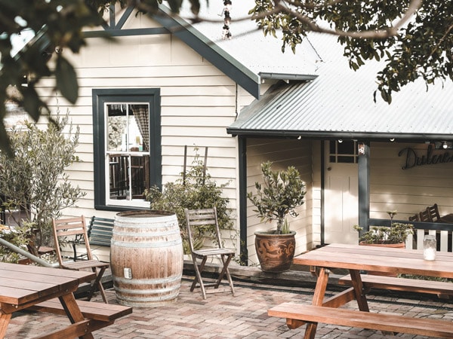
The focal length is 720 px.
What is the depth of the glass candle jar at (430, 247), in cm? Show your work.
Endpoints: (429, 234), (429, 260)
True span: about 24.0 cm
Apparent span = 260 - 234 = 26 px
Distance from the camera = focal length * true span / apparent span = 720 * 24.0 / 26 = 664.6 cm
